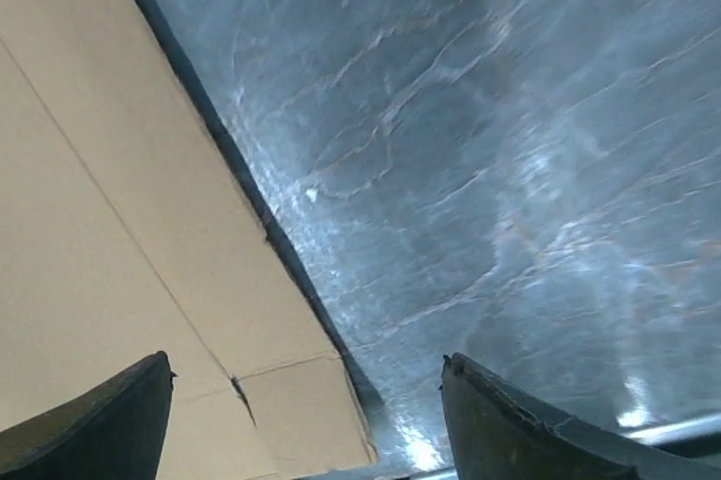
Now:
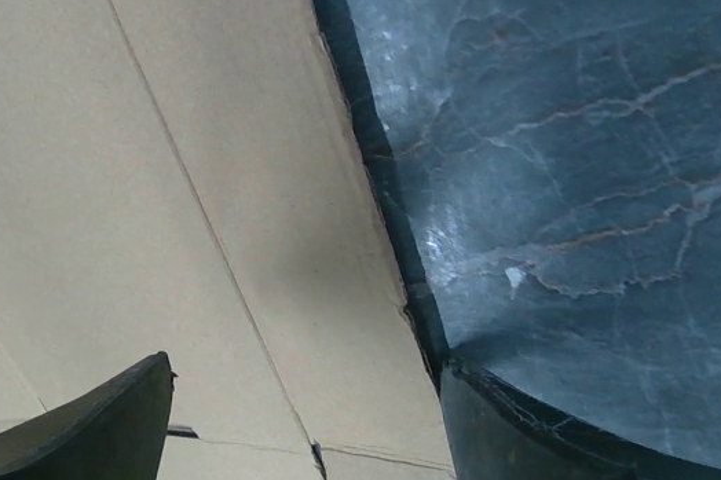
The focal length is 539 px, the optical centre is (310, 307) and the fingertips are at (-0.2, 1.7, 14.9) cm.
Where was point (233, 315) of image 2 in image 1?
[151, 288]
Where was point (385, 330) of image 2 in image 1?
[259, 259]
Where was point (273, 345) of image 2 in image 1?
[185, 303]
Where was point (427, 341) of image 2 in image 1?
[284, 257]
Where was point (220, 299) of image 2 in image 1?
[139, 278]
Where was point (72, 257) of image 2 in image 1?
[5, 280]
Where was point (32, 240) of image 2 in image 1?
out of view
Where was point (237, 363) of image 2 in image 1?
[161, 329]
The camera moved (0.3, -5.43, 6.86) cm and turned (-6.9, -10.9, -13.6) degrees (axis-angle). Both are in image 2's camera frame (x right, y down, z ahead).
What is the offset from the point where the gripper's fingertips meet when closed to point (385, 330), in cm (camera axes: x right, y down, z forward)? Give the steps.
In image 1: (259, 259)
Lens distortion: small
Corrected for the turn = (259, 259) rotated by (6.9, 10.9, 13.6) degrees = (382, 194)
Disparity in y = 194 - 330 = -136 px
Pixels from centre = 194 - 307 = -113 px
Depth = (focal length * move down - pixels from centre * move ahead) / disparity = (539 * (-5.43) - (-113) * 6.86) / (-136) = (-2926.77 - (-775.18)) / (-136) = -2151.59 / (-136) = 15.8 cm
Right of the camera = (x - centre x) * depth / focal length = (385 - 310) * 15.8 / 539 = 2.2 cm
Down from the camera = (y - centre y) * depth / focal length = (330 - 307) * 15.8 / 539 = 0.7 cm
From the fingertips = (right, down, depth) - fingertips = (2.2, 0.7, 15.8) - (-0.2, 1.7, 14.9) = (2.4, -1.0, 0.9) cm
Between the fingers? maybe
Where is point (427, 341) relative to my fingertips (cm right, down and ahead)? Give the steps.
In image 1: (284, 257)
Lens distortion: small
Corrected for the turn = (284, 257) rotated by (6.9, 10.9, 13.6) degrees = (408, 197)
Disparity in y = 197 - 341 = -144 px
Pixels from centre = 197 - 307 = -110 px
Depth = (focal length * move down - pixels from centre * move ahead) / disparity = (539 * (-5.43) - (-110) * 6.86) / (-144) = (-2926.77 - (-754.6)) / (-144) = -2172.17 / (-144) = 15.1 cm
Right of the camera = (x - centre x) * depth / focal length = (427 - 310) * 15.1 / 539 = 3.3 cm
Down from the camera = (y - centre y) * depth / focal length = (341 - 307) * 15.1 / 539 = 1.0 cm
From the fingertips = (right, down, depth) - fingertips = (3.3, 1.0, 15.1) - (-0.2, 1.7, 14.9) = (3.5, -0.7, 0.2) cm
Between the fingers? maybe
